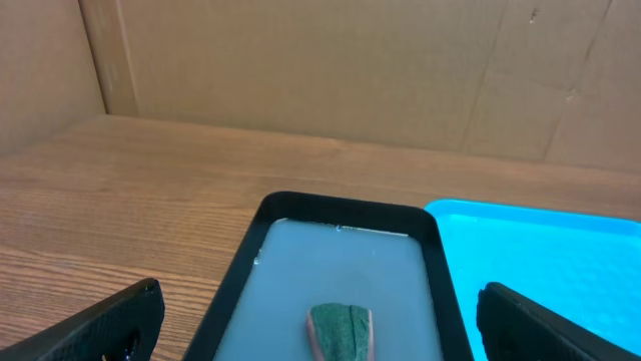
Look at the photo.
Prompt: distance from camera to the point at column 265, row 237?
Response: Roughly 35.5 centimeters

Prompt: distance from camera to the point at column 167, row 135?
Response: Roughly 59.1 centimeters

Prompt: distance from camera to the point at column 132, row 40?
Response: Roughly 60.6 centimeters

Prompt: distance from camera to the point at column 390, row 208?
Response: Roughly 36.3 centimeters

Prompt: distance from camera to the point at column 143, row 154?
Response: Roughly 52.3 centimeters

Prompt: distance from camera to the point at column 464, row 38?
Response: Roughly 51.5 centimeters

